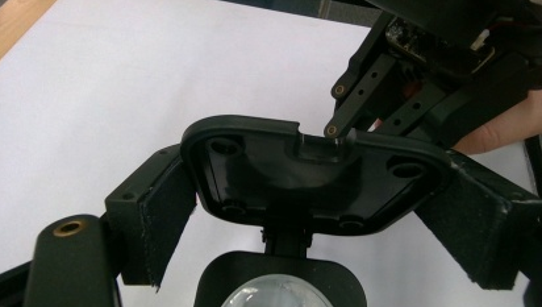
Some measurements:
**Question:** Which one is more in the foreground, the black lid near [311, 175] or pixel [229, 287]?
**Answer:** black lid near [311, 175]

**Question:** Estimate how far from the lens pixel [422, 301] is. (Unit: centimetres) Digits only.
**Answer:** 20

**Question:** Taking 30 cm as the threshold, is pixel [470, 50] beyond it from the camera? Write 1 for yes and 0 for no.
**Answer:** 0

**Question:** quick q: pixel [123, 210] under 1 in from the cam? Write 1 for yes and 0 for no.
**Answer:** 0

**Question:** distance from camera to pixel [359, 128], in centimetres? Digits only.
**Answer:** 15

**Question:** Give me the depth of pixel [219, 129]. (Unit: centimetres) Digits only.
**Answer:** 7

